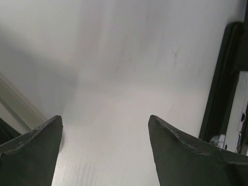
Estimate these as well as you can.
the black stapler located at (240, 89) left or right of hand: right
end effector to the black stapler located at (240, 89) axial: 4.2 cm
